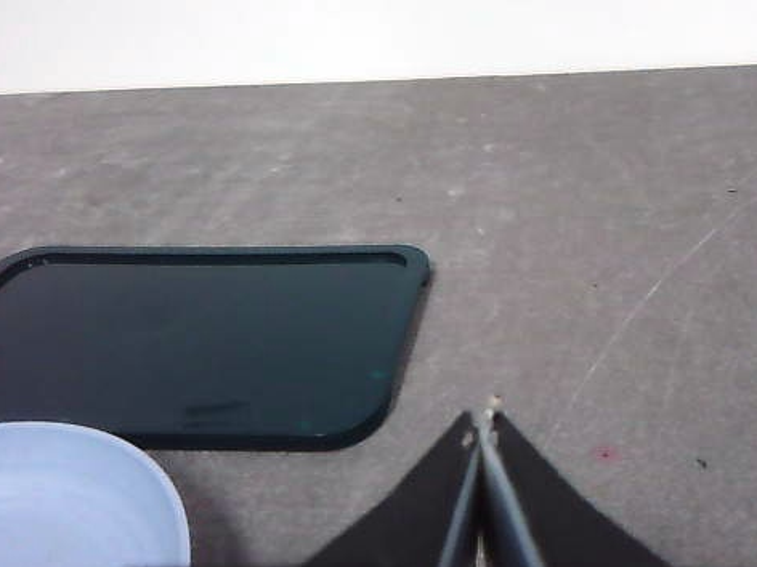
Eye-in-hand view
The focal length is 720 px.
The sideways correction needed to align the end effector with the plate at (63, 505) is 16.5 cm to the left.
The forward offset of the plate at (63, 505) from the gripper's fingertips along the gripper's pointing direction is 13.3 cm.
